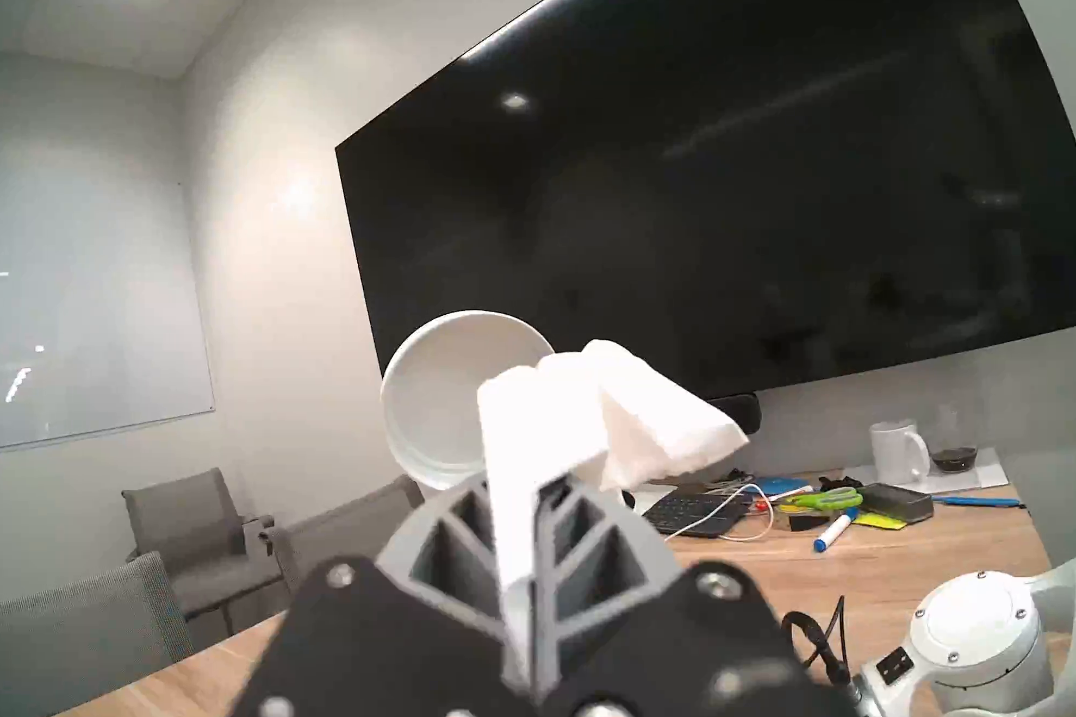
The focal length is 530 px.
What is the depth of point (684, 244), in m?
1.025
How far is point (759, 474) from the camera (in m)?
1.100
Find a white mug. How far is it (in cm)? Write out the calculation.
Position in the image: (899, 451)
Opposite edges: (874, 456), (928, 448)
Span in the image = √((928 − 874)² + (456 − 448)²) = 55 px
True span ≈ 8.9 cm
Depth = focal length × true span / span in the image = 530 × 8.9 / 55 = 85.8 cm
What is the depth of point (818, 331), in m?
0.902
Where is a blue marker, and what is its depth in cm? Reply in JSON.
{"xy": [831, 533], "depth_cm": 71.4}
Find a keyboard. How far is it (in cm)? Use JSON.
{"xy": [676, 511], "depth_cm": 97.1}
